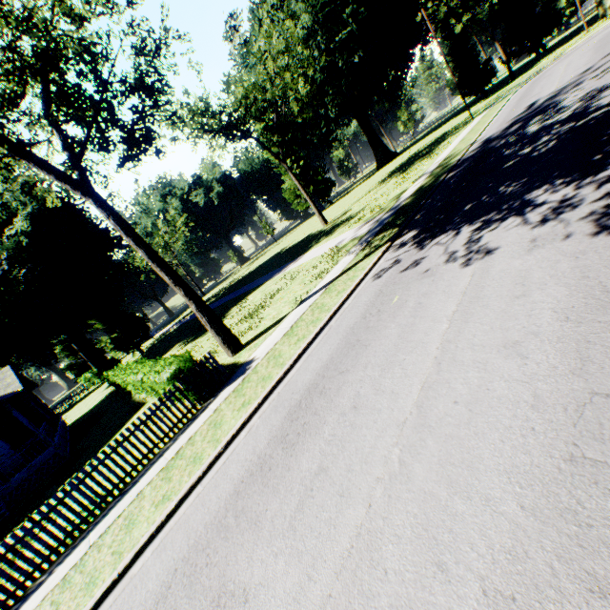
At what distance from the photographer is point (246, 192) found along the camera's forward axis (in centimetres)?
7438

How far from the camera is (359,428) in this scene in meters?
5.09

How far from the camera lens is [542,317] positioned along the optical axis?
465 centimetres

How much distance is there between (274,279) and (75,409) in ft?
100.0

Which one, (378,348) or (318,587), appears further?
(378,348)

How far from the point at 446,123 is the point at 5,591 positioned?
239 feet

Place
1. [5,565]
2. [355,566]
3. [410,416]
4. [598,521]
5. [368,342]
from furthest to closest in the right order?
[5,565]
[368,342]
[410,416]
[355,566]
[598,521]

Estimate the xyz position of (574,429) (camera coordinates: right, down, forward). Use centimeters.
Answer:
(280, 129, 317)

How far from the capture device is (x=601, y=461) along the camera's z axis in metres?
2.82

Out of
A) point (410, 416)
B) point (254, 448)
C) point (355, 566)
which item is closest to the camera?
point (355, 566)

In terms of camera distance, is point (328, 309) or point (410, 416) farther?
point (328, 309)

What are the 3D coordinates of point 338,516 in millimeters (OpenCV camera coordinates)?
(443, 2766, 3996)

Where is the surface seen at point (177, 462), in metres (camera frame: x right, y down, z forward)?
(-3.30, 4.09, 7.91)

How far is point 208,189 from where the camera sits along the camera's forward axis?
7081 cm

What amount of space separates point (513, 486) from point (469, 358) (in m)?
2.10

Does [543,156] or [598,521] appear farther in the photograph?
[543,156]

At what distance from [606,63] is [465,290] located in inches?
823

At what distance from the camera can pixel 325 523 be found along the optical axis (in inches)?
158

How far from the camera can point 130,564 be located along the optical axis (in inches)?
227

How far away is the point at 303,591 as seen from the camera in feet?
11.4

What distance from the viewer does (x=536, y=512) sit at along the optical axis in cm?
281

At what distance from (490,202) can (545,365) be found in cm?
789

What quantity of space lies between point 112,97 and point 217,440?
49.2 feet
